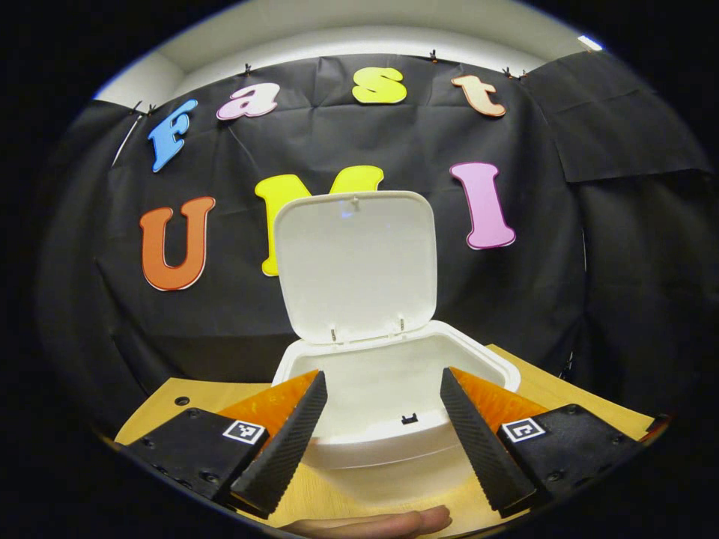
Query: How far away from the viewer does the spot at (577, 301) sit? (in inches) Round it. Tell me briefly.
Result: I'd say 21 inches.
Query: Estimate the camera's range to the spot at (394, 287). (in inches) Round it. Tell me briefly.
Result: Roughly 11 inches from the viewpoint.
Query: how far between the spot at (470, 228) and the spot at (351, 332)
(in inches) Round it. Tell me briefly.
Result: It's about 20 inches.
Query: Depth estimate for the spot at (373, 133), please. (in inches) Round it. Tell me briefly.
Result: Roughly 25 inches from the viewpoint.
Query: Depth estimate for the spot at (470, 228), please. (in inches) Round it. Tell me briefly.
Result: 24 inches or so.
